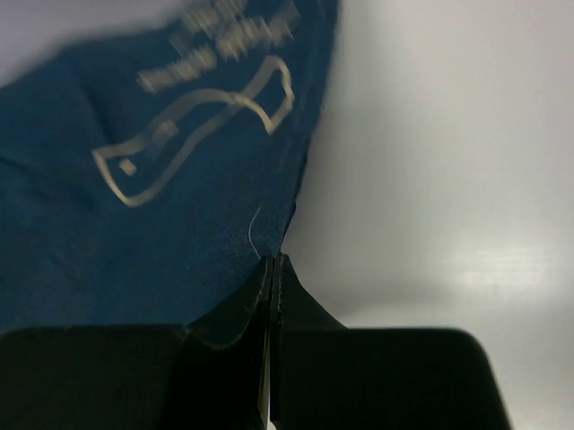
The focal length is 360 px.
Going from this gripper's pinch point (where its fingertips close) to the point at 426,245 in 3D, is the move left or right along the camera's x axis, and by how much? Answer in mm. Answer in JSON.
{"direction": "right", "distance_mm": 120}

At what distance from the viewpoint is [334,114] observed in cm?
35.4

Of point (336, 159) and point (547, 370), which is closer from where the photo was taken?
point (547, 370)

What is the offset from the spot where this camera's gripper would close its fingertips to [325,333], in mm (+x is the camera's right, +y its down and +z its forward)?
(9, -8, -115)

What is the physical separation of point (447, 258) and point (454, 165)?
80 millimetres

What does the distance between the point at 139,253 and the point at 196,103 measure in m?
0.15

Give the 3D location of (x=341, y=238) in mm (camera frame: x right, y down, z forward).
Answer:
(48, 19, 323)

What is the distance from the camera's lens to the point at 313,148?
0.35 m

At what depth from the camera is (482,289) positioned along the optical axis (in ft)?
0.90

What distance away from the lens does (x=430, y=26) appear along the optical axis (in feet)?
1.11

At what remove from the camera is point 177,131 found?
0.31 meters

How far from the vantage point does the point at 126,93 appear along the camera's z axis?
0.34 metres

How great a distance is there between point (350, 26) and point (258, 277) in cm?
34.6

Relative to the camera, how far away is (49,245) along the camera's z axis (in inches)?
11.84

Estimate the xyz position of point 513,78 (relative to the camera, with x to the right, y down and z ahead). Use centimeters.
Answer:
(19.2, -11.9, 29.9)

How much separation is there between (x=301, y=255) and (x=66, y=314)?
0.660ft

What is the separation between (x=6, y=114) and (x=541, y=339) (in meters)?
0.50

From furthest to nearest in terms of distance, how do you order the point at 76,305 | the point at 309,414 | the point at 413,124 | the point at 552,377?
the point at 413,124, the point at 76,305, the point at 552,377, the point at 309,414

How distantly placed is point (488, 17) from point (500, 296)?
0.25 metres

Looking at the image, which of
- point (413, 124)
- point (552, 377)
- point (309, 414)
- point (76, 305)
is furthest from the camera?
point (413, 124)

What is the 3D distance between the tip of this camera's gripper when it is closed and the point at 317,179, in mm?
206

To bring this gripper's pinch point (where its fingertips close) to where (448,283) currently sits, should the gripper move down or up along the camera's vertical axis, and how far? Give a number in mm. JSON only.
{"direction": "down", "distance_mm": 34}

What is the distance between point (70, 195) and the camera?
1.013ft

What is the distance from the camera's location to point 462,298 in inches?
10.93

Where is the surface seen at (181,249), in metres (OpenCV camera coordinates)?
(-0.076, 0.023, 0.253)

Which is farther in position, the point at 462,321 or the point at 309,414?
the point at 462,321

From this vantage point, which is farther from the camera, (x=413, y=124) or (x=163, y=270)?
(x=413, y=124)
